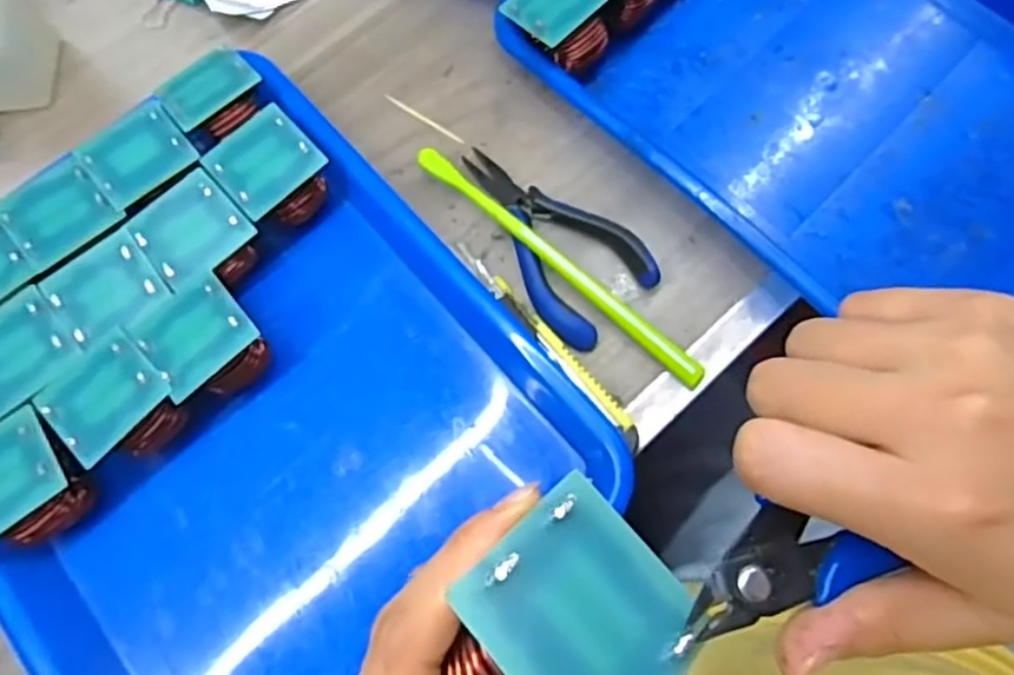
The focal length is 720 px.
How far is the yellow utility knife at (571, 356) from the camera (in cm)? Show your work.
Edges: (494, 274), (639, 442)
True size parallel to the image plane ≈ 11.2 cm
Size in the image = √((639 − 494)² + (442 − 274)²) = 222 px
Depth = focal length × true size ÷ size in the image = 720 × 11.2 ÷ 222 = 36.3 cm
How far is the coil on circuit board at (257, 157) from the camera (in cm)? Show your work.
Edges: (234, 130), (313, 217)
True size parallel to the image plane ≈ 6.2 cm
Size in the image = √((313 − 234)² + (217 − 130)²) = 118 px
Depth = focal length × true size ÷ size in the image = 720 × 6.2 ÷ 118 = 37.8 cm
